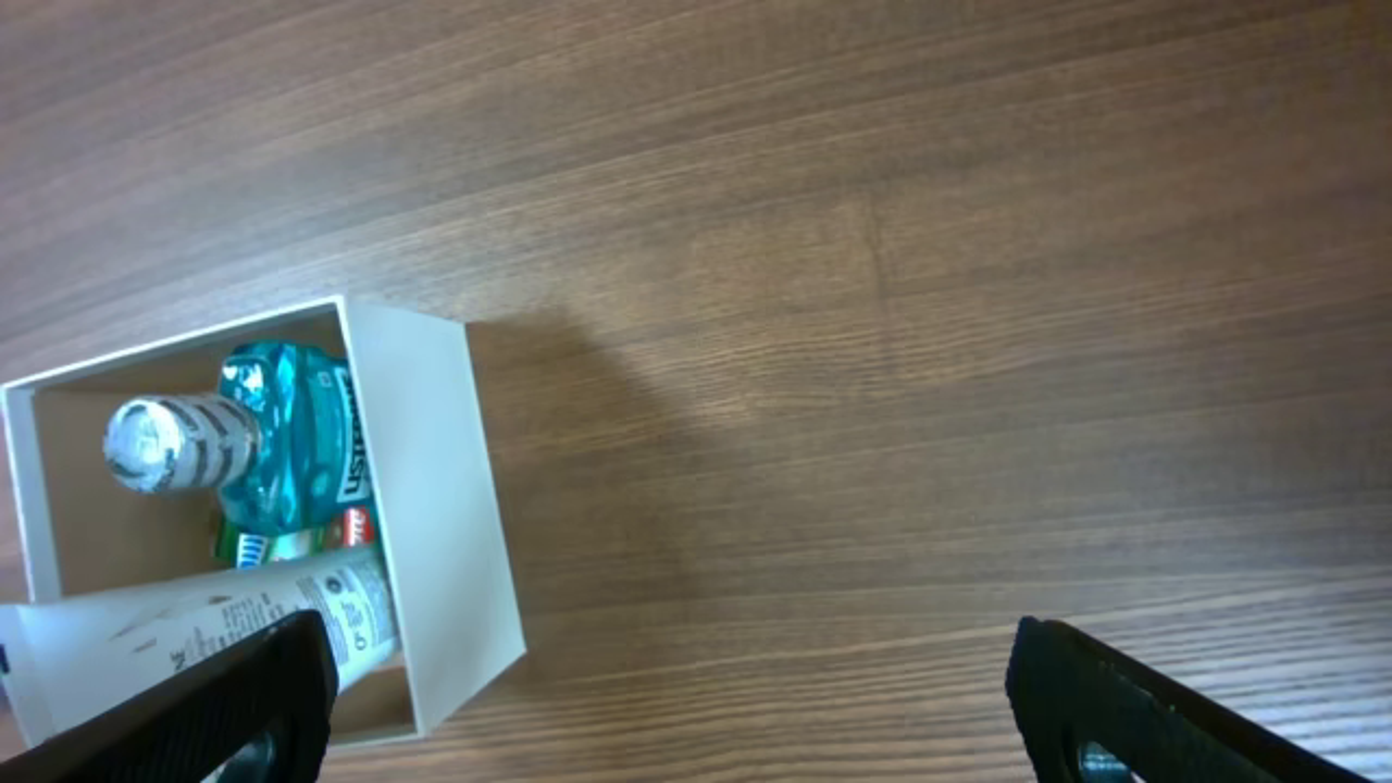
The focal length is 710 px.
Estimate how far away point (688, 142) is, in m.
0.374
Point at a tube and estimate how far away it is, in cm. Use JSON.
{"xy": [94, 644], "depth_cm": 20.4}
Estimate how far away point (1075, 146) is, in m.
0.339
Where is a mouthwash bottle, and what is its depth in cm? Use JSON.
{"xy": [257, 442], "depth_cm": 25.2}
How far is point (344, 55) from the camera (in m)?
0.415
